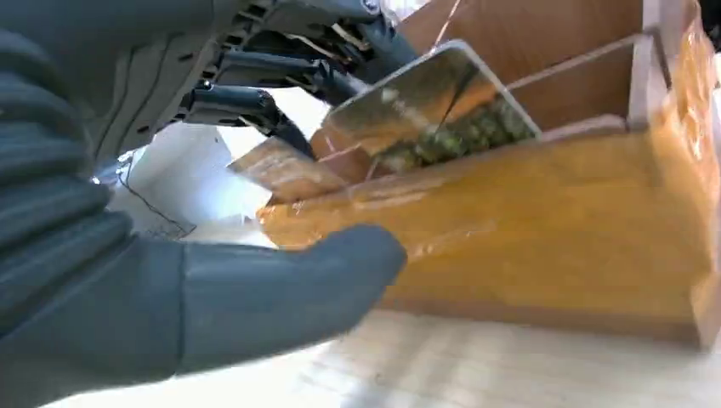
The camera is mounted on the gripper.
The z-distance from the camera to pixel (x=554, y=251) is 0.109 meters.
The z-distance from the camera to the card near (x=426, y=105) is 0.101 meters.
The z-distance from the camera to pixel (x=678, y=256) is 0.089 meters.
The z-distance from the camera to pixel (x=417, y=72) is 0.092 meters.
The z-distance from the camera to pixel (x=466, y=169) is 0.111 meters.
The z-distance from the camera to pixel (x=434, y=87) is 0.094 meters.
